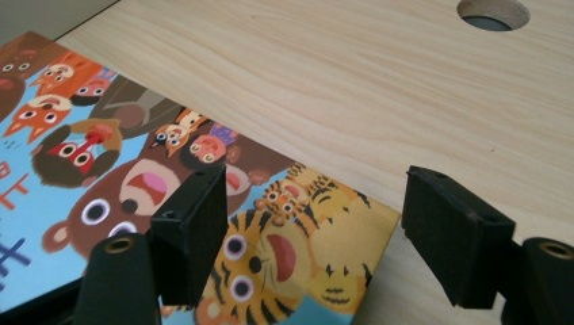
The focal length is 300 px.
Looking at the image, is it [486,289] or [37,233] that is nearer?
[486,289]

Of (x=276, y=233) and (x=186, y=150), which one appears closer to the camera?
(x=276, y=233)

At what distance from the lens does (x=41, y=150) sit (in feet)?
0.468

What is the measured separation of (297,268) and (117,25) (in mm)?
267

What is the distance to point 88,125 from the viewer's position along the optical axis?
150mm

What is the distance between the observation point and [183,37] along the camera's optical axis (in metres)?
0.238

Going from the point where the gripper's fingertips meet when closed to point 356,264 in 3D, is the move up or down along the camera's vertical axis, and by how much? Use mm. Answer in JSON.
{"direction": "down", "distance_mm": 30}

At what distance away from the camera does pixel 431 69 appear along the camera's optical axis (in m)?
0.195

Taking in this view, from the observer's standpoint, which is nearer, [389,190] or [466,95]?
[389,190]

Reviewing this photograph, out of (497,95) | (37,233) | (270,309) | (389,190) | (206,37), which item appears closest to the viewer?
(270,309)

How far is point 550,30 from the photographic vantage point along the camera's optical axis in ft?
0.674

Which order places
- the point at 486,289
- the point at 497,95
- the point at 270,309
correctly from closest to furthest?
the point at 486,289 → the point at 270,309 → the point at 497,95

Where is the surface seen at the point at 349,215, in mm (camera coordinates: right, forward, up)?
(25, 115, -21)

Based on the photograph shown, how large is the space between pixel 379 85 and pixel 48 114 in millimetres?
193

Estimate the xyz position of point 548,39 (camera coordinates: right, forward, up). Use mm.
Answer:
(180, 201, 84)

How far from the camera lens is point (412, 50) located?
206 mm

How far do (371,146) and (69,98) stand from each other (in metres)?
0.170

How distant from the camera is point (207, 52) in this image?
225mm

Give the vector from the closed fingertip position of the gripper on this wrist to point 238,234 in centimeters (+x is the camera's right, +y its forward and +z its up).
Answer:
(-2.7, 0.1, -2.1)

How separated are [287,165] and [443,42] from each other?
0.162m

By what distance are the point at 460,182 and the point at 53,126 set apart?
0.212 metres

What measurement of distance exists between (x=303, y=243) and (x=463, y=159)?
0.105m

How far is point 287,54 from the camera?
0.215 m

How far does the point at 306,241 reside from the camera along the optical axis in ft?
0.362

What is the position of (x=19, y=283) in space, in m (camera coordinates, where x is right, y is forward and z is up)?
(-0.098, 0.108, -0.045)

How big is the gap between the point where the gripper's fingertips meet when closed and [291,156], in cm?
5.6

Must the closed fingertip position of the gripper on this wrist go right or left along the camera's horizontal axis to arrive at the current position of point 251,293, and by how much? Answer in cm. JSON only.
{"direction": "left", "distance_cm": 2.1}
